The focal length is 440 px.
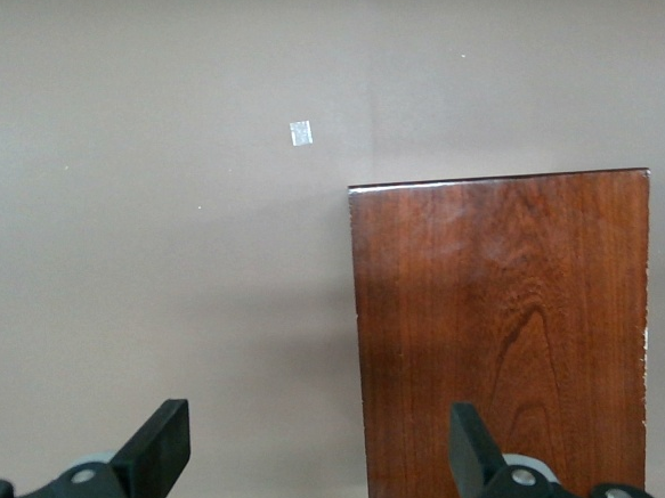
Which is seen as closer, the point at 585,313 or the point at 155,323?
the point at 585,313

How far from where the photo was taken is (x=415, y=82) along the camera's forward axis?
557 millimetres

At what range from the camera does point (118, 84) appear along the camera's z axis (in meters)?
0.571

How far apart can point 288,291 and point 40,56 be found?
0.436 meters

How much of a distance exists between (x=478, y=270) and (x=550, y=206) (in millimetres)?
81

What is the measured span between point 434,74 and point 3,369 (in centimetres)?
70.6

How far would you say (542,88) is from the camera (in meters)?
0.552

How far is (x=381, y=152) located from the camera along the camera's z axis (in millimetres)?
570

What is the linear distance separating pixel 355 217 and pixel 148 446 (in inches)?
10.73

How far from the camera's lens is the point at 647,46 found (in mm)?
541

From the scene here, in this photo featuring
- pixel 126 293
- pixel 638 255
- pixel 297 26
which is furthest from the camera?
pixel 126 293

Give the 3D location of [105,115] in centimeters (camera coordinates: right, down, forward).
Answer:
(-29.3, -17.3, 57.7)

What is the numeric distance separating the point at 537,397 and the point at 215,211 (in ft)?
1.420

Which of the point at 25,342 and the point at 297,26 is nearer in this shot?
the point at 297,26

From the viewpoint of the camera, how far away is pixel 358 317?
0.386 m

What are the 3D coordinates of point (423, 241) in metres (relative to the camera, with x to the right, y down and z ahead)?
(0.078, -0.007, 0.374)

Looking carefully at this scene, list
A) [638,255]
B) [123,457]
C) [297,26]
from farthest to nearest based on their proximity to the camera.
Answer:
[297,26], [638,255], [123,457]

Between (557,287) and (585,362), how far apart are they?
2.94 inches

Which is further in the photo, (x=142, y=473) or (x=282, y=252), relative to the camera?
(x=282, y=252)

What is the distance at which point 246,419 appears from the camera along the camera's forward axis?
0.620m

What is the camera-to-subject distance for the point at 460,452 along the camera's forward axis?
0.137 metres

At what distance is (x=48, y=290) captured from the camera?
0.609 m

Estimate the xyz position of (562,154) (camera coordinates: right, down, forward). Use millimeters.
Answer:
(300, -123, 562)
